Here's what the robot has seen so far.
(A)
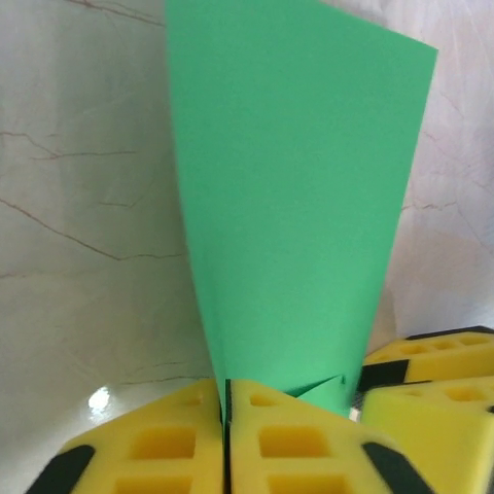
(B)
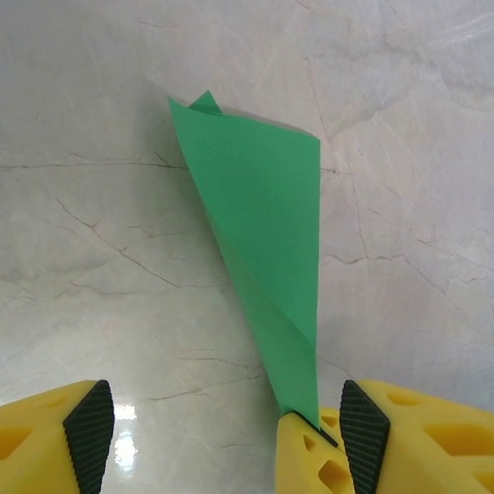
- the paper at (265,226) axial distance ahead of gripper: 3.9 in
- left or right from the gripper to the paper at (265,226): right
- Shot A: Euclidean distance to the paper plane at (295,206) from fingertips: 2.4 in
